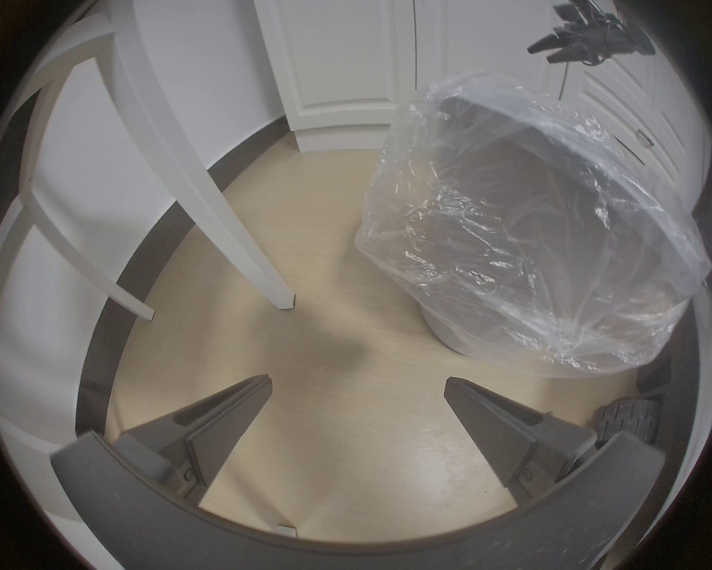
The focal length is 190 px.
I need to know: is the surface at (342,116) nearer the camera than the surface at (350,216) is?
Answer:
no
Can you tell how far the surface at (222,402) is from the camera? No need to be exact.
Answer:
6cm
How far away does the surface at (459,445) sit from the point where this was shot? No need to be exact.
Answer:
17cm
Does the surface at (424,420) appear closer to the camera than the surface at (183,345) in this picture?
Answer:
yes
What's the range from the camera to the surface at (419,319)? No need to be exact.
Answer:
26cm
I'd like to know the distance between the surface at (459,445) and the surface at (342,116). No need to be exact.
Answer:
77cm
